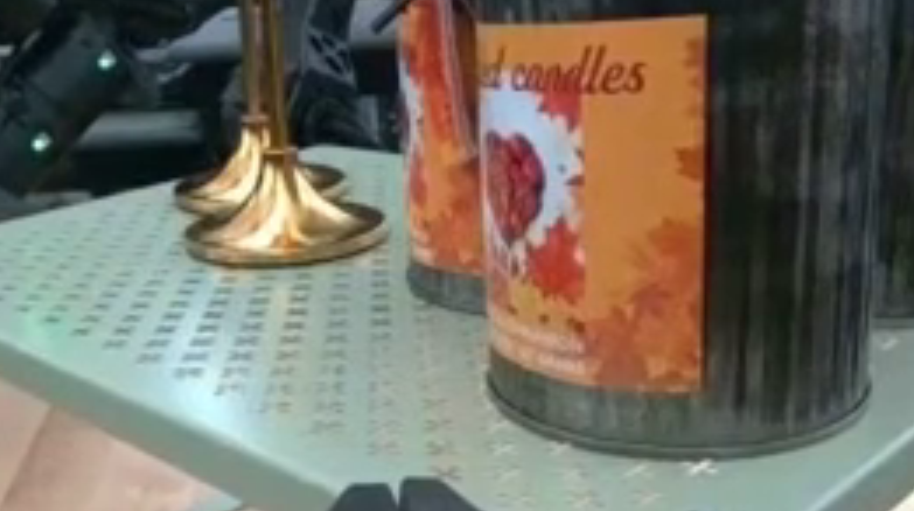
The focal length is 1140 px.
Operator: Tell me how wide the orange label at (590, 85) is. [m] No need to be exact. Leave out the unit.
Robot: 0.04
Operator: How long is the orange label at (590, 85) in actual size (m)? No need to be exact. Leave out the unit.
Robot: 0.06
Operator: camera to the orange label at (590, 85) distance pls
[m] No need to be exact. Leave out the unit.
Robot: 0.17
